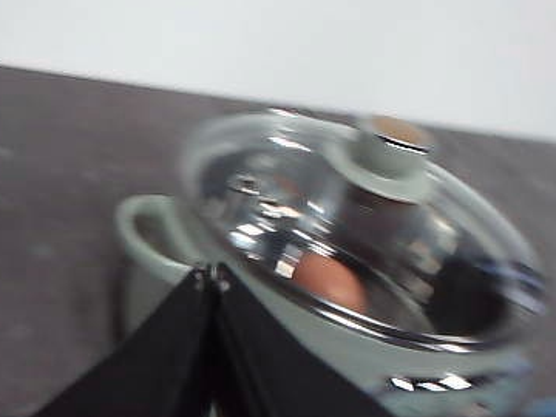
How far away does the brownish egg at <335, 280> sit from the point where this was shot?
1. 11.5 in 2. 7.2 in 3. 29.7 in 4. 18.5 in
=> 4. 18.5 in
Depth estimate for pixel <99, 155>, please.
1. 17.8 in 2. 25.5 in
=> 2. 25.5 in
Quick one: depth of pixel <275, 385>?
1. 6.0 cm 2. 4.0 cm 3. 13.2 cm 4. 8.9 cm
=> 4. 8.9 cm
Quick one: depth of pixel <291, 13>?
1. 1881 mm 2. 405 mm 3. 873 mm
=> 3. 873 mm
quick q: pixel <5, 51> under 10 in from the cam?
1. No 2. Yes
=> 1. No
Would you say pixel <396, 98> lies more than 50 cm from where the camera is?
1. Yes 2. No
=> 1. Yes
